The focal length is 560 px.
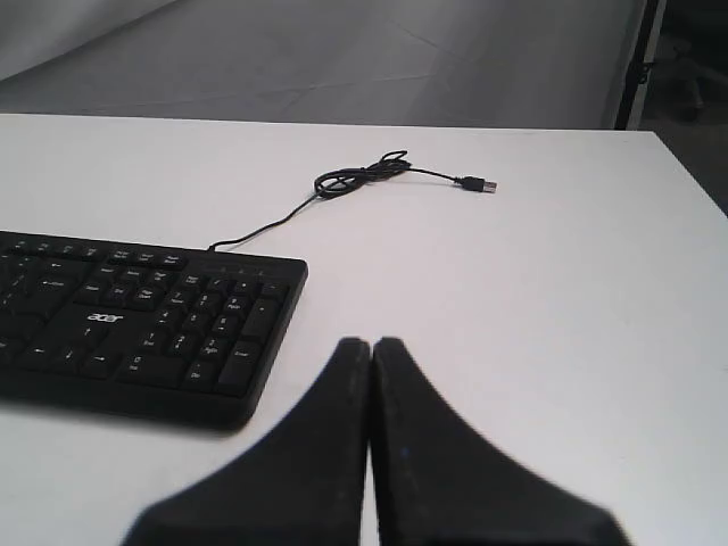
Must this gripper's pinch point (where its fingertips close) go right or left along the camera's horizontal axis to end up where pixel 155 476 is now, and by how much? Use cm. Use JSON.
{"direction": "left", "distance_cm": 10.1}

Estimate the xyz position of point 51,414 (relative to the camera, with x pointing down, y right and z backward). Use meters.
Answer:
(0.087, -0.165, -0.300)

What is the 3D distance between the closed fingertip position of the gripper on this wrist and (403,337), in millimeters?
234

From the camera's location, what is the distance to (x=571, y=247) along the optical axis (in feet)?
1.430

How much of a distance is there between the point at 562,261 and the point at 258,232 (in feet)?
0.776

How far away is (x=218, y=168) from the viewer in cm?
55.6

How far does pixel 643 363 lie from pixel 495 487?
31.4 centimetres

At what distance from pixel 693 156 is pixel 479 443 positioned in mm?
2380

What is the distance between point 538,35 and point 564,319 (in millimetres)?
720

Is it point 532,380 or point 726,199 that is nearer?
point 532,380

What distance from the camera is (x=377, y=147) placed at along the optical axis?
59.6 centimetres

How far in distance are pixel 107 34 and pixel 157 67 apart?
0.099m

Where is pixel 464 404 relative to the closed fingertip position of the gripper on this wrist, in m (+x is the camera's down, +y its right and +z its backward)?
(0.051, 0.054, -0.188)

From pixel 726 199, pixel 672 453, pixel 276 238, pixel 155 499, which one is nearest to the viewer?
pixel 155 499

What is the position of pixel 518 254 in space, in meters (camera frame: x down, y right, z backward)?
(0.003, 0.118, -0.429)

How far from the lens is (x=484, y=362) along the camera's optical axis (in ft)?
1.100

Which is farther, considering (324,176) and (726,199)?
(726,199)

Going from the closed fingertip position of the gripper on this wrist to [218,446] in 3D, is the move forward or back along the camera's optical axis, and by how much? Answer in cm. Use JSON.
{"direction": "forward", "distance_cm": 16.4}

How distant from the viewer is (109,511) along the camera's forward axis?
25.6 cm

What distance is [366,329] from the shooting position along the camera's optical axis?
35.8 cm

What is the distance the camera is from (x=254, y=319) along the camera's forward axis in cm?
33.1

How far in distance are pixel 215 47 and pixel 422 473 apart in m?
1.070

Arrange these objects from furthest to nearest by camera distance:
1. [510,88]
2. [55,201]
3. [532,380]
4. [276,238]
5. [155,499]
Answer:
[510,88], [55,201], [276,238], [532,380], [155,499]

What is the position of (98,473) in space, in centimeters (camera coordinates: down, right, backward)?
(10.7, -12.7, -27.1)

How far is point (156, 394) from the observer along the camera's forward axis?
11.49 inches

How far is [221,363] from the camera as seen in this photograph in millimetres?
305

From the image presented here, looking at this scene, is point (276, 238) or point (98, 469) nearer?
point (98, 469)
